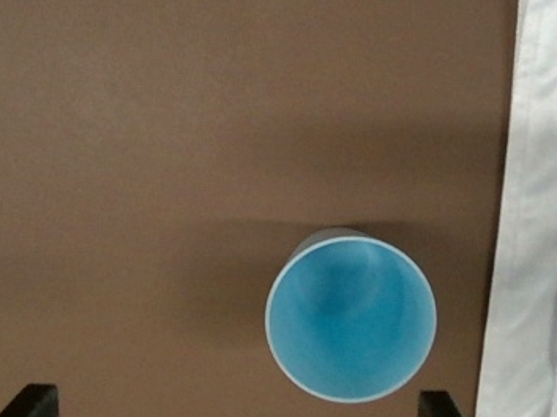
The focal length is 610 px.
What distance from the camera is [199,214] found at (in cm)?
35.2

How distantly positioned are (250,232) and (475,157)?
0.444 feet

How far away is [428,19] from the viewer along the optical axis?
0.335 m

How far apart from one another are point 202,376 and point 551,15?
0.285 m

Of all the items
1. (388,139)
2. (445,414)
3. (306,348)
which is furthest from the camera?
(388,139)

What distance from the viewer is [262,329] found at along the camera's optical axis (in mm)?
361

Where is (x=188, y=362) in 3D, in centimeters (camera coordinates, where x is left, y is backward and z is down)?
(5.3, -36.4, 9.1)

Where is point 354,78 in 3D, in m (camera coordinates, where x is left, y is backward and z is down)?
(-0.042, -0.341, -0.073)

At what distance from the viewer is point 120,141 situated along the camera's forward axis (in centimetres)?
34.7

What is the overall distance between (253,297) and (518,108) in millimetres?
185

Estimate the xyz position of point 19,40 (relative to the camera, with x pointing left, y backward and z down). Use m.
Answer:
(0.146, -0.340, -0.095)

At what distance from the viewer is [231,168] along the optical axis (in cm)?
34.8

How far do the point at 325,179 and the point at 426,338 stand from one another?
109 millimetres

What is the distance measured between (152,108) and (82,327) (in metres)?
0.135

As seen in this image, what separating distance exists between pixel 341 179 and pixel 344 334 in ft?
0.283

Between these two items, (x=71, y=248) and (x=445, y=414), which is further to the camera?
(x=71, y=248)

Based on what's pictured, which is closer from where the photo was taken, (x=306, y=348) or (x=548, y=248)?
(x=306, y=348)

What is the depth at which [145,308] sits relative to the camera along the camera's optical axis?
1.182 feet

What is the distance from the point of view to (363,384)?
294mm

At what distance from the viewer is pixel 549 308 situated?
1.161 ft

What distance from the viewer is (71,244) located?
1.167ft

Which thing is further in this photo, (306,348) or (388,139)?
(388,139)

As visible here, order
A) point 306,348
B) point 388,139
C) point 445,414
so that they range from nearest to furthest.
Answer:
point 445,414 < point 306,348 < point 388,139
